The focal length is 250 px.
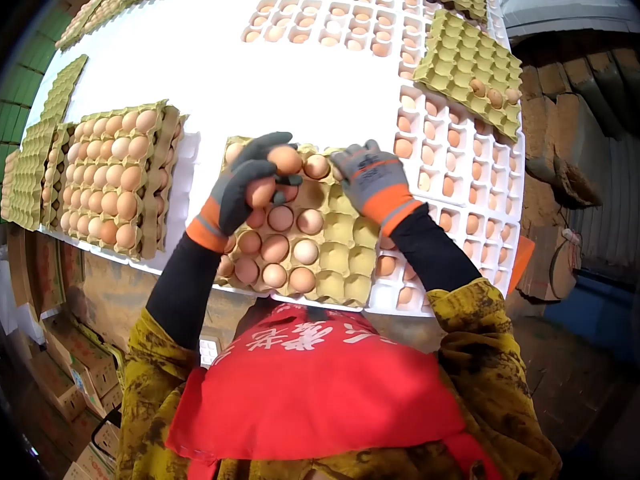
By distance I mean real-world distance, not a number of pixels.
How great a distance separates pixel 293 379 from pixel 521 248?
1.904m

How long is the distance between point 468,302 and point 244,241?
0.359m

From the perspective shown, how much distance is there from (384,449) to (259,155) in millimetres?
351

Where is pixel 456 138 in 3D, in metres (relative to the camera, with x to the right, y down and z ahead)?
(0.303, -0.235, 0.464)

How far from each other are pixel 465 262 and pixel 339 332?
0.189 metres

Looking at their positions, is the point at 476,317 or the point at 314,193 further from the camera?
the point at 314,193

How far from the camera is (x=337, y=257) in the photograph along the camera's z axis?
0.445 metres

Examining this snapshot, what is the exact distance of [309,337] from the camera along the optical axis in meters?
0.267

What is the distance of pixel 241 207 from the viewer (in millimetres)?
296

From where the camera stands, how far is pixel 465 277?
270 millimetres

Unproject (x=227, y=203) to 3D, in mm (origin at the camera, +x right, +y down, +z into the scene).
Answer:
(-110, -43, 276)

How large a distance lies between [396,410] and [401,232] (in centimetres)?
20.8

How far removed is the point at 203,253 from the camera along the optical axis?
299mm

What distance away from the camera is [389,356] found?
226 mm

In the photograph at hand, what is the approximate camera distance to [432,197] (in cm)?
44.9

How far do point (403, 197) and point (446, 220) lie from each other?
0.803 feet

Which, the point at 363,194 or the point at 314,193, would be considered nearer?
the point at 363,194

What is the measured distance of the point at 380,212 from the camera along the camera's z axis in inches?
11.80

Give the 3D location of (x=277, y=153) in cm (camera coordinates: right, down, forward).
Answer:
(-6.0, -11.7, 31.7)

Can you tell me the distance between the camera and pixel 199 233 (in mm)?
283
